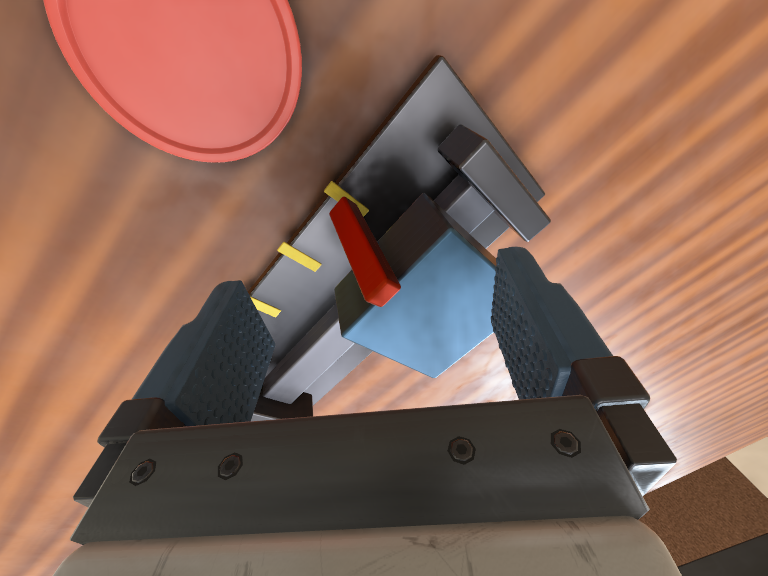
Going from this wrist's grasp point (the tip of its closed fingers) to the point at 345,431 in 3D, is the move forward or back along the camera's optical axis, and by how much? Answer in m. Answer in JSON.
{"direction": "back", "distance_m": 0.068}

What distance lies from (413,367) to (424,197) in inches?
3.72

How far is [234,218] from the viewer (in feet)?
0.684

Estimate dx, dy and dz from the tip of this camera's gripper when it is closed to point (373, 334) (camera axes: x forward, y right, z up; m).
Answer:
(0.032, -0.001, -0.018)

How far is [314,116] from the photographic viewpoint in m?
0.183

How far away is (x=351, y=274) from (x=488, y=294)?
0.241 ft

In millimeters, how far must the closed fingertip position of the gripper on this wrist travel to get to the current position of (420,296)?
32

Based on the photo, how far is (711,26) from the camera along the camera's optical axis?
19.8 centimetres

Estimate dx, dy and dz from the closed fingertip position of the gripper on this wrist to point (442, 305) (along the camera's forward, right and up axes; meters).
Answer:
(0.030, 0.033, -0.003)

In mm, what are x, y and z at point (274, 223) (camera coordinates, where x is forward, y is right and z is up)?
(216, -73, 43)

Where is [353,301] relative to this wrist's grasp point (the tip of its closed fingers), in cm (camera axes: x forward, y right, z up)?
(3.5, -1.1, -0.1)

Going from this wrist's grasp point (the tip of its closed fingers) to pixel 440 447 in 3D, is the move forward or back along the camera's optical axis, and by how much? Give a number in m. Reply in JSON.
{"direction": "back", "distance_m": 0.073}

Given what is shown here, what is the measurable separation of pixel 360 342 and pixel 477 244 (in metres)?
0.079

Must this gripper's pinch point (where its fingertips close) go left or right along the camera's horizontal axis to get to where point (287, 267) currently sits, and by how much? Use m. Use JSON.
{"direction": "left", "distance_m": 0.061}

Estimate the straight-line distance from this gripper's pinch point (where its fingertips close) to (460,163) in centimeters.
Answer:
8.0

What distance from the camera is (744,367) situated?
1.777 feet

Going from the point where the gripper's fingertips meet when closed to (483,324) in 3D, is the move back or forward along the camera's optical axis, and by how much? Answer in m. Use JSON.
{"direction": "forward", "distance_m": 0.046}

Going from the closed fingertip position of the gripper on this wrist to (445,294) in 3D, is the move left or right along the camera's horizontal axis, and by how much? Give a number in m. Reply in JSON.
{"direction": "right", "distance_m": 0.034}

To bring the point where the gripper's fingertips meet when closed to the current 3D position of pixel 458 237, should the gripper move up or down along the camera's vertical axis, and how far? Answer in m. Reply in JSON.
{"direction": "up", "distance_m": 0.027}

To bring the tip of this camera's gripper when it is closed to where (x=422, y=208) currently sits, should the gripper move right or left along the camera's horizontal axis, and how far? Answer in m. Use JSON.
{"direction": "right", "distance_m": 0.023}
